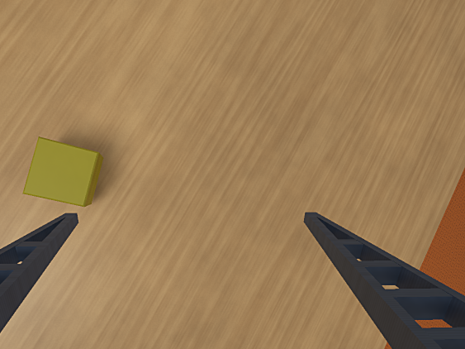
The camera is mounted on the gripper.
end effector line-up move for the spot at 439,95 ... Right 0.281 m, then up 0.030 m.
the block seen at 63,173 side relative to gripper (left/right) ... Left.
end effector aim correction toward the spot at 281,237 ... Right 0.084 m, then down 0.093 m.
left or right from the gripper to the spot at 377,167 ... Right.
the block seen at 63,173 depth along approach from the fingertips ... 0.083 m.
